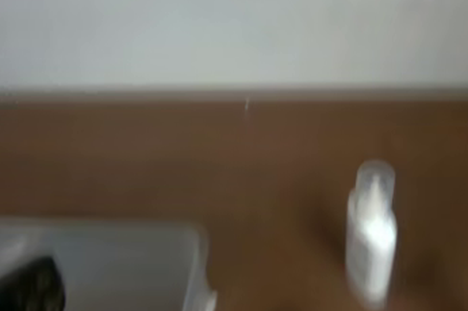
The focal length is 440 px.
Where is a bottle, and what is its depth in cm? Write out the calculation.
Pixel: (372, 226)
Edges: (348, 235), (395, 235)
Size in the image = 395 - 348 = 47 px
Actual size ≈ 4.1 cm
Depth = focal length × actual size / size in the image = 440 × 4.1 / 47 = 38.4 cm
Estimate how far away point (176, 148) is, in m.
0.617
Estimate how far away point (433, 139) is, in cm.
58.9
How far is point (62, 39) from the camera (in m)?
0.695
